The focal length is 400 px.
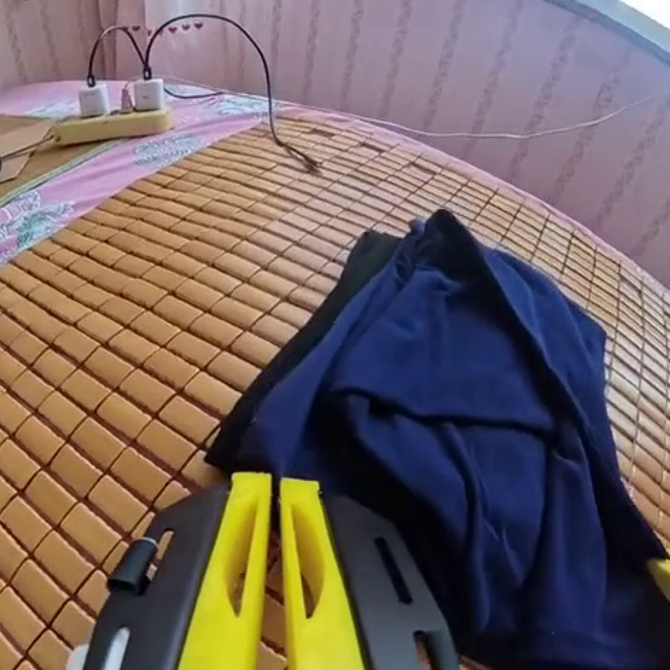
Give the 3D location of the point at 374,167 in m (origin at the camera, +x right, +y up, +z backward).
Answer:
(0.059, 0.241, -0.572)

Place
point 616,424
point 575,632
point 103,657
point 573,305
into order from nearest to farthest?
point 103,657 → point 575,632 → point 616,424 → point 573,305

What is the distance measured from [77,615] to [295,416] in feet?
0.57

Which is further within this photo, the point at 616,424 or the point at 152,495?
the point at 616,424

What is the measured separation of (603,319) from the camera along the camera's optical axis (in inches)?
16.68

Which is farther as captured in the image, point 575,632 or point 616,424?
point 616,424

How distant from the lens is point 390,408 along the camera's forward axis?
226 millimetres

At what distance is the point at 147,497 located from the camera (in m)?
0.22

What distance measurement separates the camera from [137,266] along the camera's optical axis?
1.187 ft

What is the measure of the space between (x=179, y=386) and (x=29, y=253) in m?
0.28

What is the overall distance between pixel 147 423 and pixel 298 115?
2.089 feet

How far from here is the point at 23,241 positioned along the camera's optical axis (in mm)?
389

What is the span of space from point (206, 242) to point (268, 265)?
0.07 metres

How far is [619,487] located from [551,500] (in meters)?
0.06

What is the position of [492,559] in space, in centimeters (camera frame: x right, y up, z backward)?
(9.3, -11.7, -19.2)

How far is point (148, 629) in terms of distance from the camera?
0.181 feet

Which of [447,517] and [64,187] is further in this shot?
[64,187]

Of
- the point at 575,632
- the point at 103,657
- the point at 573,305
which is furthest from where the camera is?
the point at 573,305

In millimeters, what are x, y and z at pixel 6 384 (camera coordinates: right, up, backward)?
(-263, -20, -260)

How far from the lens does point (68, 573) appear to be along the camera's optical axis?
175mm

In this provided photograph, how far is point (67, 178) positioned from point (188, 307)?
0.37 meters

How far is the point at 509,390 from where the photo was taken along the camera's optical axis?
0.866 ft

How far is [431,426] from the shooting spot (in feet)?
0.76
